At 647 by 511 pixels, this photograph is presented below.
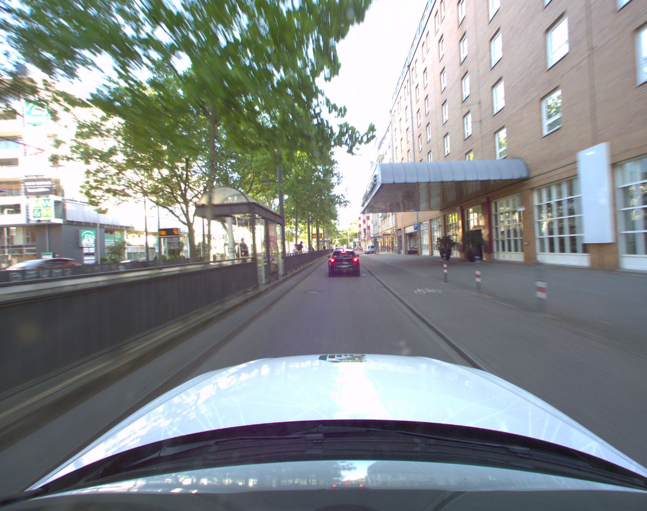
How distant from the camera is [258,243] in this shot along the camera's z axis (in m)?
8.98

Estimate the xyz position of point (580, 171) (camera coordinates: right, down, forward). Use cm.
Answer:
(997, -321, 1043)

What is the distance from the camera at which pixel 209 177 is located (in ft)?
22.3

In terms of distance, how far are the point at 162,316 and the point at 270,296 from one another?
15.6 ft

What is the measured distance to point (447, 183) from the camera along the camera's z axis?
14120 millimetres

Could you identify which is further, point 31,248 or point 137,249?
point 137,249

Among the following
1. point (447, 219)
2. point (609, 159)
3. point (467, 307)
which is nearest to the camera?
point (467, 307)

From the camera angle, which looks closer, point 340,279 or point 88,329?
point 88,329

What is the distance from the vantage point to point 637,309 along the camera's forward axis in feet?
16.9

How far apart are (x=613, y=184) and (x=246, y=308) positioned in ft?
42.1

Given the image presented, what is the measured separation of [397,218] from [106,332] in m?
44.2

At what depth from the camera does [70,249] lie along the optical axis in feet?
142

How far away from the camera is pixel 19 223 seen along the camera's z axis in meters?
40.7

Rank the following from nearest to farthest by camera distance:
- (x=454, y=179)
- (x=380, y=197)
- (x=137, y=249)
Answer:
(x=454, y=179) < (x=380, y=197) < (x=137, y=249)

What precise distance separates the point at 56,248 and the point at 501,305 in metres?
54.6

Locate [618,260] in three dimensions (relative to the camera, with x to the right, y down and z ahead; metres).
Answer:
(10.39, 0.18, 9.52)

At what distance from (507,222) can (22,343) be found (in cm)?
1933

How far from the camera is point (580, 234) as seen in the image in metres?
11.1

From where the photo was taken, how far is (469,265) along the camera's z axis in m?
15.7

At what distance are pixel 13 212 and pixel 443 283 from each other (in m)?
63.0

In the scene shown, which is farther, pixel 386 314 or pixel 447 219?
pixel 447 219

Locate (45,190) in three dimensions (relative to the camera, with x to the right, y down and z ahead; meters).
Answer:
(-36.90, -8.59, 40.10)

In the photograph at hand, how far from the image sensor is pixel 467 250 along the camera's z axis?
17673mm
